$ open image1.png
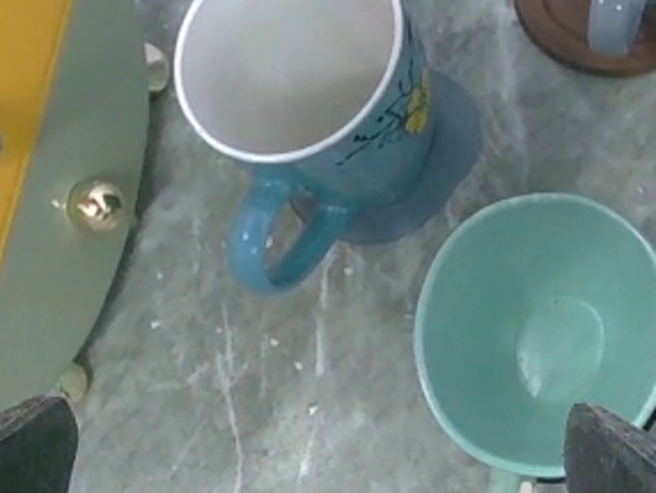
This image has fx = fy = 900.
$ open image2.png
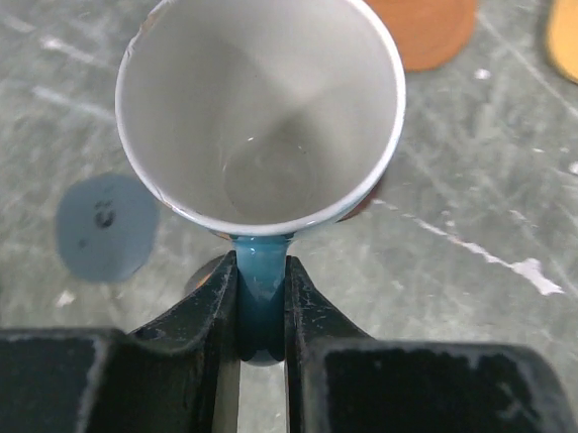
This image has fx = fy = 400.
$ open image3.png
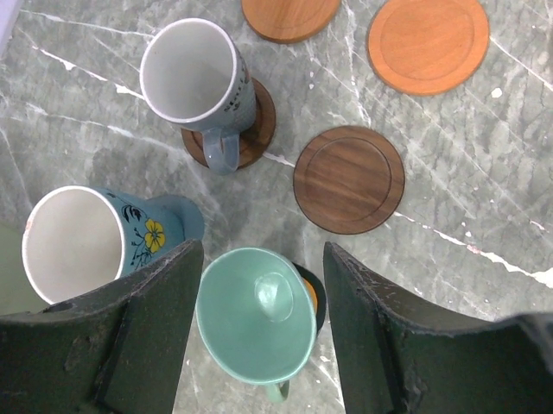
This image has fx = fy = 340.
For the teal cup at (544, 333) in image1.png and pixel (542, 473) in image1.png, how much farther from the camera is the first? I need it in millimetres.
It's 66 mm farther away.
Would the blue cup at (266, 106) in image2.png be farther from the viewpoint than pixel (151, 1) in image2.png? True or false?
false
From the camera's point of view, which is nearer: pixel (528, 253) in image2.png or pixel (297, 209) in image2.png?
The closer one is pixel (297, 209) in image2.png.
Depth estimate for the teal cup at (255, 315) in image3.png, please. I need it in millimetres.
About 286 mm.
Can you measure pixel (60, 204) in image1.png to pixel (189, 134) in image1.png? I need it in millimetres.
92 mm
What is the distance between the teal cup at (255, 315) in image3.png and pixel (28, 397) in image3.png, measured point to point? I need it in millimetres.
The distance is about 244 mm.
